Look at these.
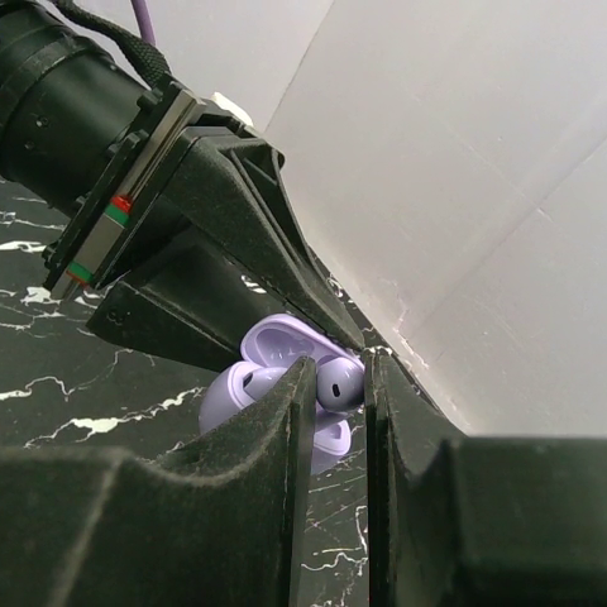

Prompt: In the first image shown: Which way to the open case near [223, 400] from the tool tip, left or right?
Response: Left

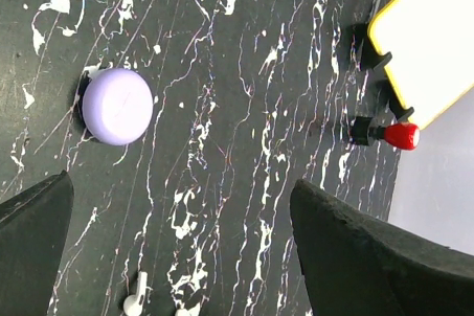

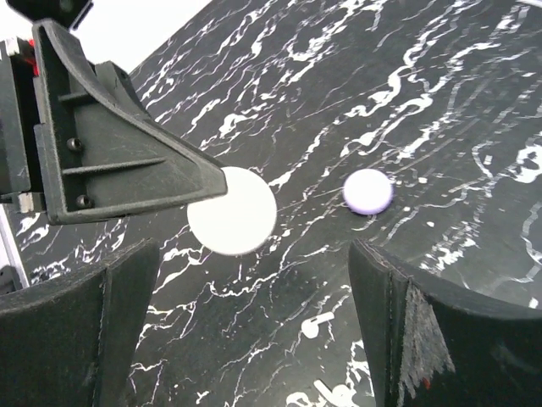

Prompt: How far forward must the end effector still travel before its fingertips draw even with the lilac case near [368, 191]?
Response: 14.3 cm

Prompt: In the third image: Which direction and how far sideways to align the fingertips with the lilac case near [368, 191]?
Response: Right by 10.9 cm

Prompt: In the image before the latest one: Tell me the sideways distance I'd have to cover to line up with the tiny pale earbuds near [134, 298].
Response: Left by 3.4 cm

